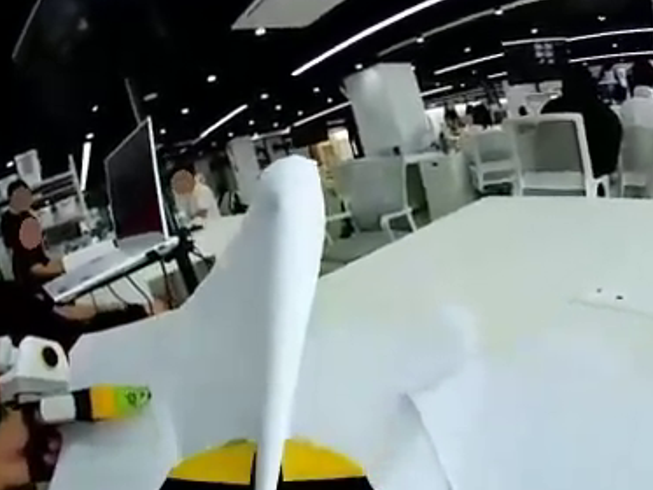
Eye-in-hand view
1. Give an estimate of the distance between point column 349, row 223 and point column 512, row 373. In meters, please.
2.348
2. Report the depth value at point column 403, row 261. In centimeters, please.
66.9
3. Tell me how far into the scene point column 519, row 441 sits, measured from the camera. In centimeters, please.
21.3
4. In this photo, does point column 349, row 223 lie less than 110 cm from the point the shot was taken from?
No.
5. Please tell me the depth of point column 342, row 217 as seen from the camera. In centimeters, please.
247.3
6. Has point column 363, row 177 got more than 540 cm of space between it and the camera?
No.
